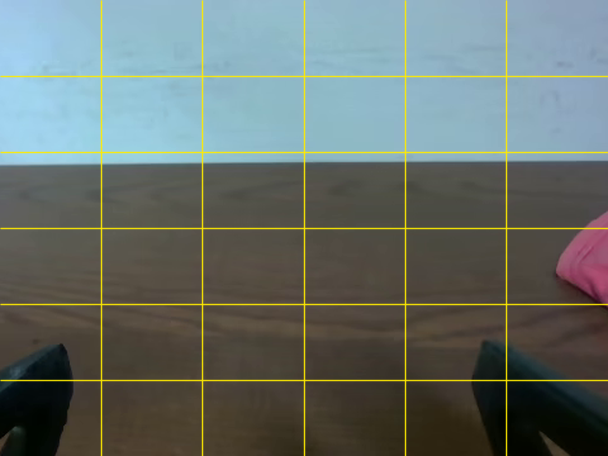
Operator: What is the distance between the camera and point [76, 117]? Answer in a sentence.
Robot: By my estimate, point [76, 117] is 595 mm from the camera.
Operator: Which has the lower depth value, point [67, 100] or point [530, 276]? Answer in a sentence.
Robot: In the depth comparison of point [67, 100] and point [530, 276], the closer one is point [530, 276].
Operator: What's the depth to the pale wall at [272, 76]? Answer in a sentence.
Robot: In this image, the depth of the pale wall at [272, 76] is roughly 550 mm.
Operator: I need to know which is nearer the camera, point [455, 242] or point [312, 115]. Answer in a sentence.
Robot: Weighing point [455, 242] against point [312, 115] for camera distance, the nearer is point [455, 242].
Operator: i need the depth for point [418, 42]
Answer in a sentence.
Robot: The camera depth at point [418, 42] is 521 mm.
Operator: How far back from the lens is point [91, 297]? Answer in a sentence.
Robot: Point [91, 297] is at a depth of 361 mm.
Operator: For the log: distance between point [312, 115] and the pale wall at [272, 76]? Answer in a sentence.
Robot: The distance from point [312, 115] to the pale wall at [272, 76] is 75 mm.
